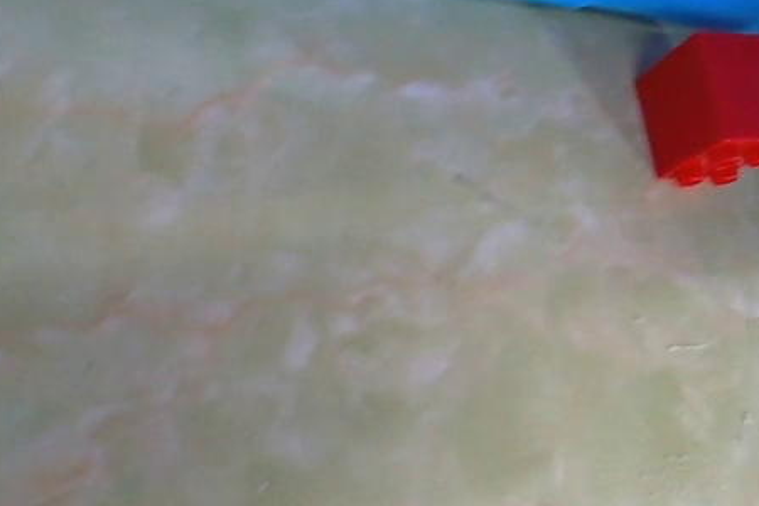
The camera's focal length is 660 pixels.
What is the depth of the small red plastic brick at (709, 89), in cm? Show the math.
Actual size ~ 5.3 cm
Endpoints: (696, 33), (731, 182)
Size in pixels = sqrt((731 - 696)**2 + (182 - 33)**2) = 153 px
Distance from the camera = focal length * actual size / size in pixels = 660 * 5.3 / 153 = 22.9 cm
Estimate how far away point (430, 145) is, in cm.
21.0
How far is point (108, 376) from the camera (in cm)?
16.9
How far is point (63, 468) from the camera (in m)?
0.162
